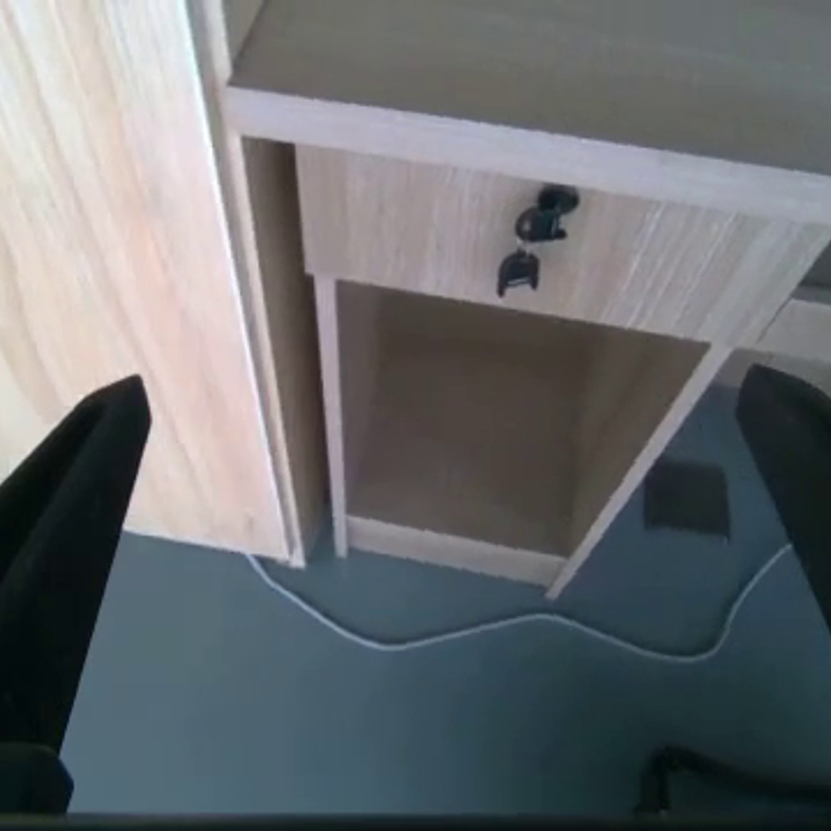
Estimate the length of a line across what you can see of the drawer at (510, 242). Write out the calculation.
Physical span ≈ 28.7 cm
Edge pixels: (303, 209), (790, 288)
Span in the image = √((790 − 303)² + (288 − 209)²) = 493 px
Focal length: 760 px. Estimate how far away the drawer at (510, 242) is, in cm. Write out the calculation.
Depth = focal length × physical span / span in the image = 760 × 28.7 / 493 = 44.2 cm
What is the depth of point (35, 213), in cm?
45.7
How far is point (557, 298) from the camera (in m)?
0.472
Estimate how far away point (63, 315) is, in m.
0.538
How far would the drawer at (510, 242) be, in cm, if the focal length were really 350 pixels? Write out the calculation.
Depth = focal length × physical span / span in the image = 350 × 28.7 / 493 = 20.4 cm
